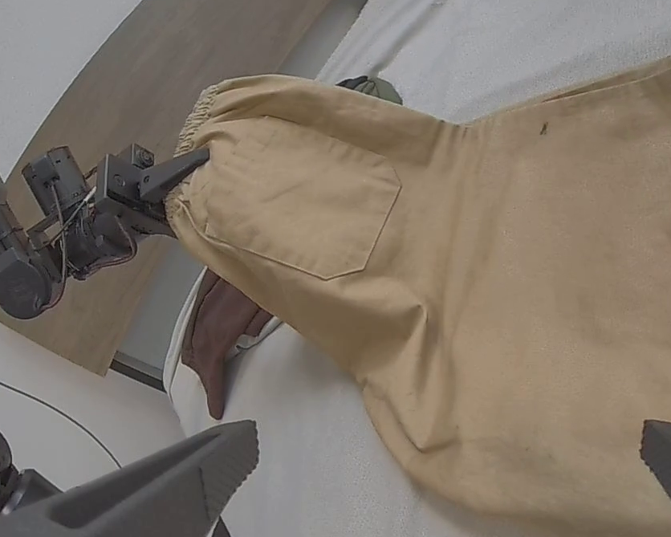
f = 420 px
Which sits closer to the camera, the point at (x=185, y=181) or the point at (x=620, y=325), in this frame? The point at (x=620, y=325)
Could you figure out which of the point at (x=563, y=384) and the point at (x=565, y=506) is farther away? The point at (x=563, y=384)
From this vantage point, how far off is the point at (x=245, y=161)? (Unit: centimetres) 31.8 cm
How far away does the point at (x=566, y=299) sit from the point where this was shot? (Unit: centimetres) 19.1 cm
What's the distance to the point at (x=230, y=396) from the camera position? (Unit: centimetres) 51.9 cm
